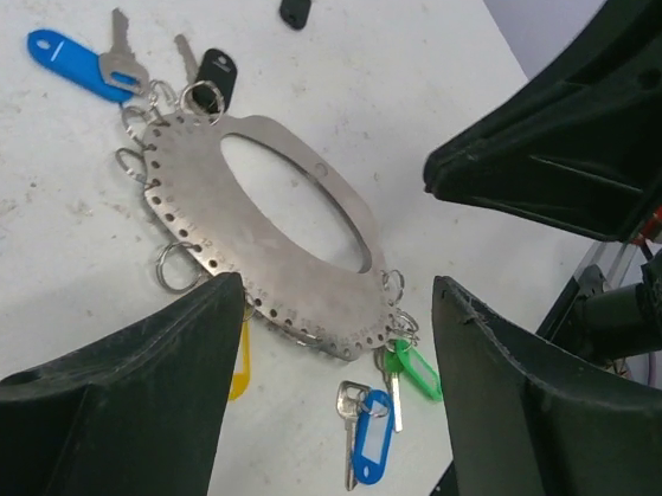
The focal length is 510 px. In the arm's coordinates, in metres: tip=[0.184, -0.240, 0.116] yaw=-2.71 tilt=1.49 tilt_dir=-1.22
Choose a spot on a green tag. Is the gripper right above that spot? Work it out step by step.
Green tag: at (417, 367)
Spot straight below the gripper: (171, 364)
Error right in the picture ≈ 0.154 m
Error up in the picture ≈ 0.030 m
Picture right, in the arm's axes = (cos(yaw), sin(yaw)) = (cos(-2.71), sin(-2.71)) = (-0.908, -0.418)
Picture up, in the arm's axes = (-sin(yaw), cos(yaw)) = (0.418, -0.908)
Move = error right × picture right + error up × picture up = 0.154 × (-0.908, -0.418) + 0.030 × (0.418, -0.908) = (-0.127, -0.092) m
Target = tip + move = (0.184, -0.240) + (-0.127, -0.092) = (0.057, -0.332) m
Length of the move = √((-0.127)² + (-0.092)²) = 0.157 m
Lined up (within 0.02 m)? 0.157 ≥ 0.02, so no
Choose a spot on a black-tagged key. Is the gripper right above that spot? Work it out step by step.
Black-tagged key: at (218, 70)
Spot straight below the gripper: (171, 364)
Error right in the picture ≈ -0.010 m (as if seen from straight overhead; perspective puts the point's pixel right of the landing spot)
Error up in the picture ≈ 0.169 m
Picture right, in the arm's axes = (cos(yaw), sin(yaw)) = (cos(-2.71), sin(-2.71)) = (-0.908, -0.418)
Picture up, in the arm's axes = (-sin(yaw), cos(yaw)) = (0.418, -0.908)
Move = error right × picture right + error up × picture up = -0.010 × (-0.908, -0.418) + 0.169 × (0.418, -0.908) = (0.080, -0.149) m
Target = tip + move = (0.184, -0.240) + (0.080, -0.149) = (0.264, -0.389) m
Length of the move = √(0.080² + (-0.149)²) = 0.169 m
Lined up (within 0.02 m)? 0.169 ≥ 0.02, so no
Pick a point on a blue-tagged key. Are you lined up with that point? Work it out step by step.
Blue-tagged key: at (376, 423)
Spot straight below the gripper: (171, 364)
Error right in the picture ≈ 0.119 m
Error up in the picture ≈ -0.007 m
Picture right, in the arm's axes = (cos(yaw), sin(yaw)) = (cos(-2.71), sin(-2.71)) = (-0.908, -0.418)
Picture up, in the arm's axes = (-sin(yaw), cos(yaw)) = (0.418, -0.908)
Move = error right × picture right + error up × picture up = 0.119 × (-0.908, -0.418) + (-0.007) × (0.418, -0.908) = (-0.111, -0.043) m
Target = tip + move = (0.184, -0.240) + (-0.111, -0.043) = (0.073, -0.283) m
Length of the move = √((-0.111)² + (-0.043)²) = 0.119 m
Lined up (within 0.02 m)? 0.119 ≥ 0.02, so no
